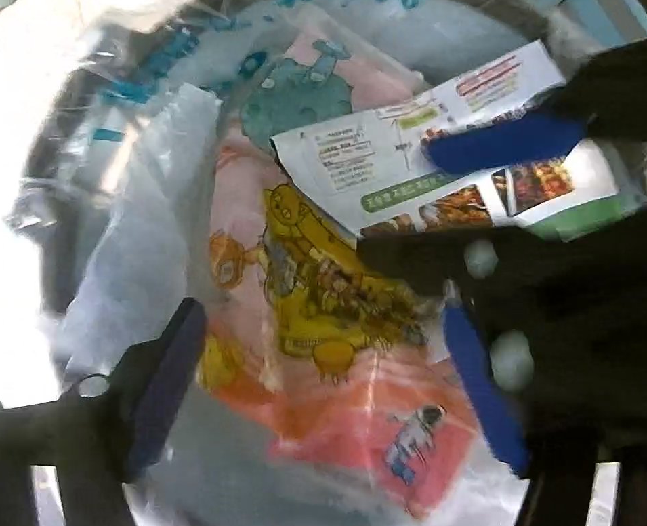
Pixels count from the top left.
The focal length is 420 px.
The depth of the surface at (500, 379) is 7.6 centimeters.
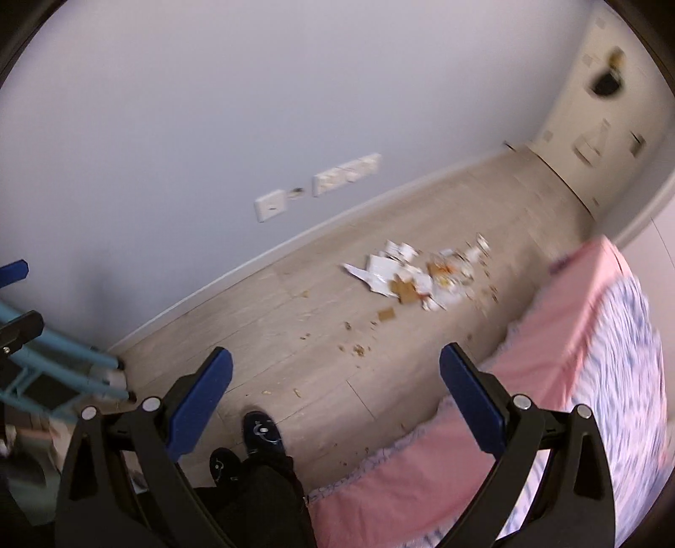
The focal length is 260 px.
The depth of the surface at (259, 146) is 51.9 centimeters.
